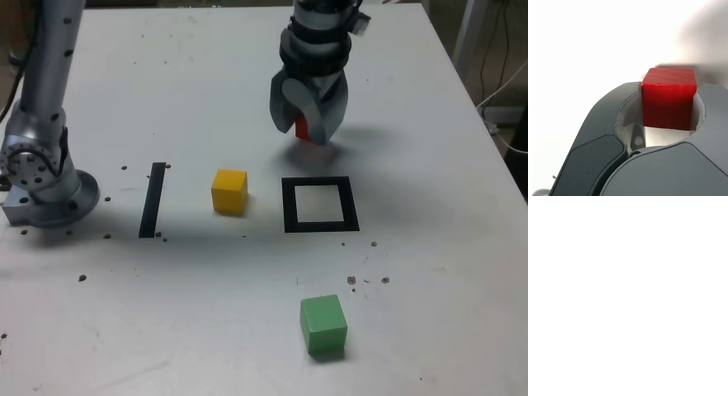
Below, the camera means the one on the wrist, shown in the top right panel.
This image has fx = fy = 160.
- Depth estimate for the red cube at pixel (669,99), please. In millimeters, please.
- About 114 mm.
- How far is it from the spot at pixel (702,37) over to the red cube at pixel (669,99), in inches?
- Roughly 3.0 in.
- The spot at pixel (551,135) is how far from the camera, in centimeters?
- About 26.0 cm.
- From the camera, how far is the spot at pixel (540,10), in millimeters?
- Close to 174 mm.
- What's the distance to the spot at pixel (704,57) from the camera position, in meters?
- It's roughly 0.151 m from the lens.
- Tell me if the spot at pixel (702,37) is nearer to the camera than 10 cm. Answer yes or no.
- No
